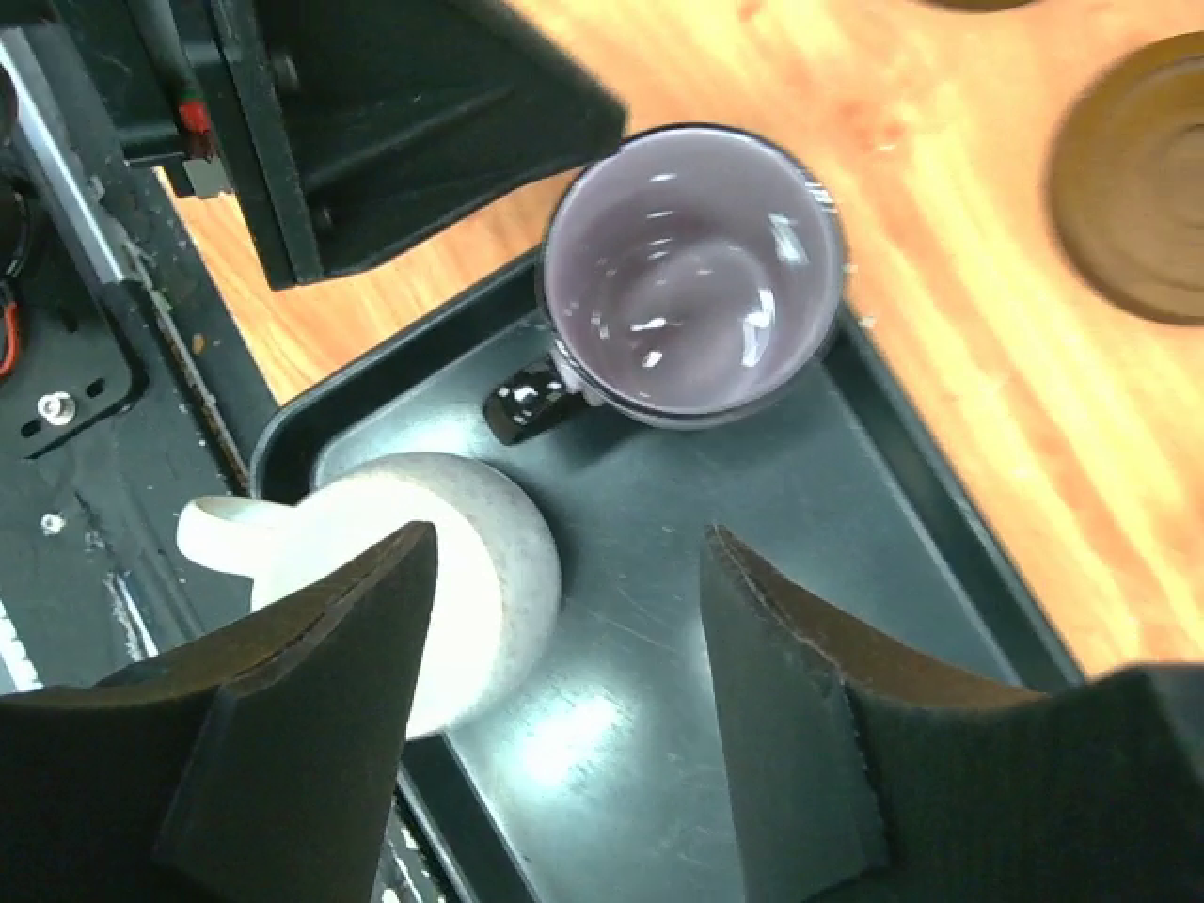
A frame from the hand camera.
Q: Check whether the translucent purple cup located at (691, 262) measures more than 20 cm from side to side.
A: nope
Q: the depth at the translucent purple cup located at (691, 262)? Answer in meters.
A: It's roughly 0.289 m from the lens.
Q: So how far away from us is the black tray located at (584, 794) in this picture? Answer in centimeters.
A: It's about 29.7 cm away.
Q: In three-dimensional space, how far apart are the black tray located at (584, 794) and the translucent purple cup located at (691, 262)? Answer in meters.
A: Estimated: 0.219 m.
